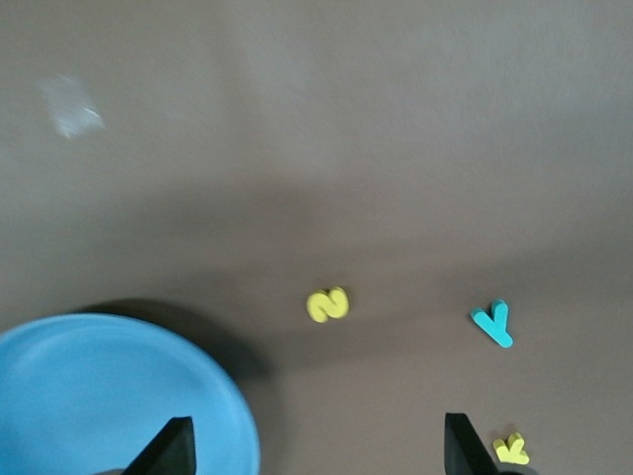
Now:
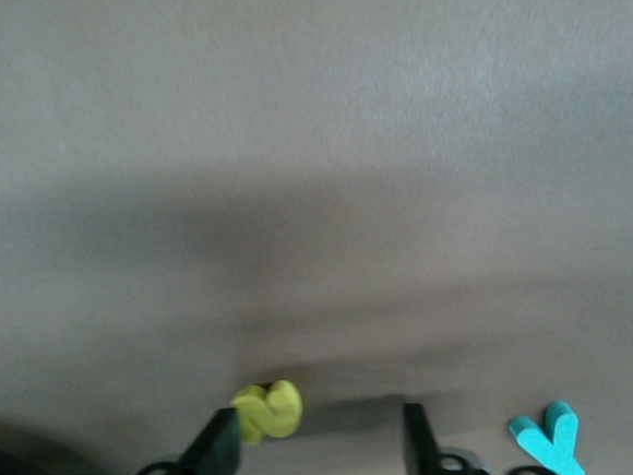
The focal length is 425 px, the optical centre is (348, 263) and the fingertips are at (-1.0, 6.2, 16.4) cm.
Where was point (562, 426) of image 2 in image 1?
[499, 311]
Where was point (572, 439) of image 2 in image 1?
[505, 318]
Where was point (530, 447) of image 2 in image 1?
[481, 323]
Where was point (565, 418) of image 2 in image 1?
[500, 306]
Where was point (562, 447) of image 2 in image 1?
[499, 323]
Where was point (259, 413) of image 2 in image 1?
[325, 303]
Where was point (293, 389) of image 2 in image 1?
[343, 292]
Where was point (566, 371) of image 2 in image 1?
[502, 280]
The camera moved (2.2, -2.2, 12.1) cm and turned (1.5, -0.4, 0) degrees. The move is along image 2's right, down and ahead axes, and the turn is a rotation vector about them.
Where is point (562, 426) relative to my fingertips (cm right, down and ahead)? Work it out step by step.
Match in image 1: (499, 311)
Lens distortion: small
Without the rotation = (499, 311) rotated by (-1.5, 0.4, 0) degrees = (503, 322)
Parallax in y = 322 - 426 = -104 px
Pixels from centre = 322 - 263 = 59 px
Depth = (focal length * move down - pixels from centre * move ahead) / parallax = (425 * (-2.2) - 59 * 12.1) / (-104) = (-935 - 713.9) / (-104) = -1648.9 / (-104) = 15.9 cm
Right of the camera = (x - centre x) * depth / focal length = (562 - 348) * 15.9 / 425 = 8.0 cm
Down from the camera = (y - centre y) * depth / focal length = (426 - 263) * 15.9 / 425 = 6.1 cm
From the fingertips = (right, down, depth) - fingertips = (8.0, 6.1, 15.9) - (-1.0, 6.2, 16.4) = (9.0, -0.1, -0.5) cm
Between the fingers? no
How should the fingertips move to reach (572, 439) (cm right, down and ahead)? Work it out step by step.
Match in image 1: (505, 318)
Lens distortion: small
Without the rotation = (505, 318) rotated by (-1.5, 0.4, 0) degrees = (509, 330)
Parallax in y = 330 - 439 = -109 px
Pixels from centre = 330 - 263 = 67 px
Depth = (focal length * move down - pixels from centre * move ahead) / parallax = (425 * (-2.2) - 67 * 12.1) / (-109) = (-935 - 810.7) / (-109) = -1745.7 / (-109) = 16.0 cm
Right of the camera ~ 8.5 cm
Down from the camera ~ 6.8 cm
From the fingertips = (right, down, depth) - fingertips = (8.5, 6.8, 16.0) - (-1.0, 6.2, 16.4) = (9.5, 0.6, -0.4) cm
Between the fingers? no
